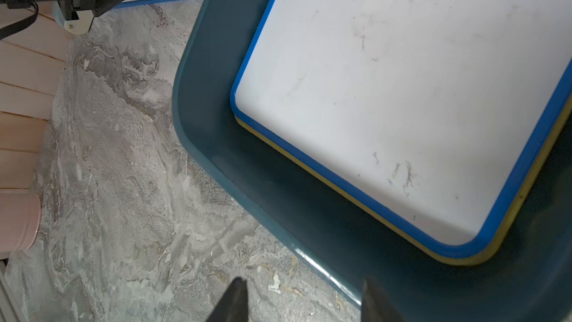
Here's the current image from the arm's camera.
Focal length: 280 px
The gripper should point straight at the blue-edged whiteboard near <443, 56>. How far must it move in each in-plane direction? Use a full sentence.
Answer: Depth aside, aligning with the blue-edged whiteboard near <443, 56> needs a move of 0.078 meters to the right and 0.051 meters up.
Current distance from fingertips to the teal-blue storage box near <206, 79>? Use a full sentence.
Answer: Right now, the teal-blue storage box near <206, 79> is 0.184 meters from the gripper tips.
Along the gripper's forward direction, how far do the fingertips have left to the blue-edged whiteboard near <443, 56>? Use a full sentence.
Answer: Moving straight along its axis, the tool tip reaches the level of the blue-edged whiteboard near <443, 56> after 0.103 meters.
